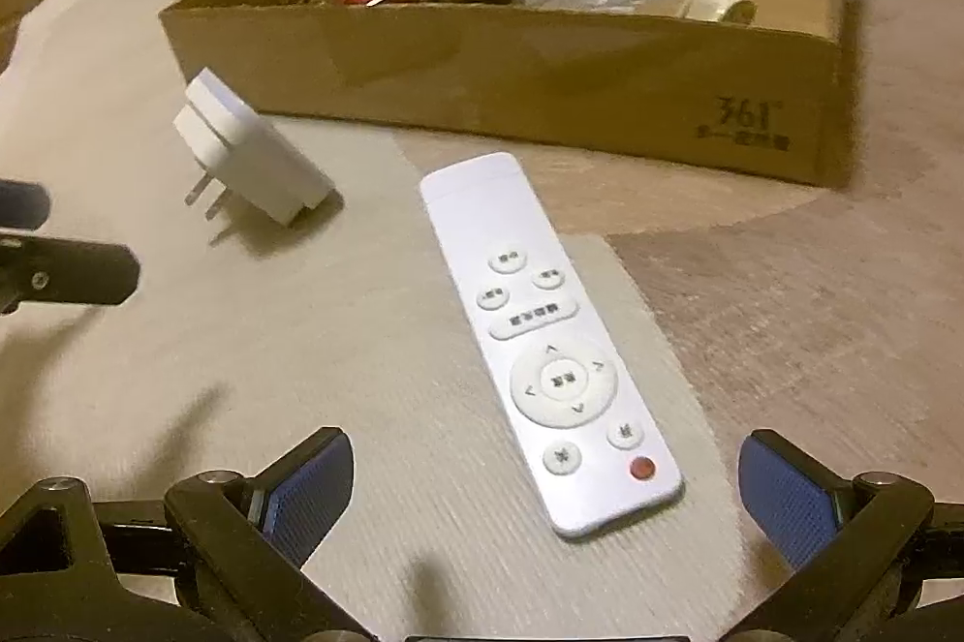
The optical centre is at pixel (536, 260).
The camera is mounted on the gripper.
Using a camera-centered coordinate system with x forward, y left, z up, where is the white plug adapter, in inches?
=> 10.0, 4.6, 1.7
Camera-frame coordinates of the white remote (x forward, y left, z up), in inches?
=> 7.6, -0.6, -2.1
